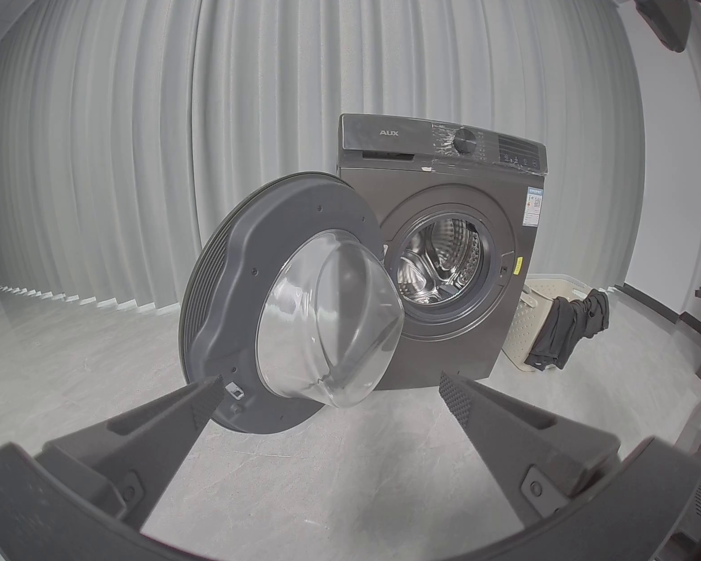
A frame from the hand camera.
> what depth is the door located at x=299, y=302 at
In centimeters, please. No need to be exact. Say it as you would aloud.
twenty-eight centimetres
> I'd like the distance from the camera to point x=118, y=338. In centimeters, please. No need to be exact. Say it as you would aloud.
eighty-four centimetres
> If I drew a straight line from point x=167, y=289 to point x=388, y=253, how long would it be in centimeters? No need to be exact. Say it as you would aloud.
one hundred twenty centimetres
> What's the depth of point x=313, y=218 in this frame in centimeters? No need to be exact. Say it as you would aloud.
thirty centimetres
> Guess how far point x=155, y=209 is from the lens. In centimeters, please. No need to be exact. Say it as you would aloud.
eighty-nine centimetres
